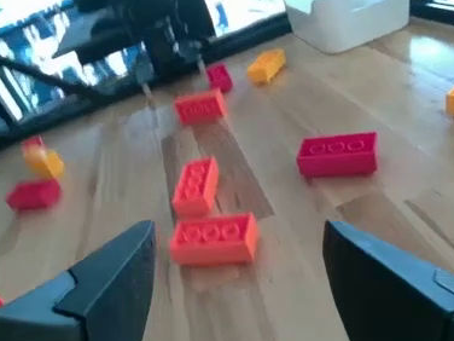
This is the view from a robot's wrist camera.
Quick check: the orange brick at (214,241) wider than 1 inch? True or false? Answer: true
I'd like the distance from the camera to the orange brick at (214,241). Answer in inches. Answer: I'd estimate 11.8 inches.
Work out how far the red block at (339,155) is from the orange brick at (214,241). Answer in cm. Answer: Approximately 12.7 centimeters.
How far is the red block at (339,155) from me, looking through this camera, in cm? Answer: It's 32.6 centimeters away.
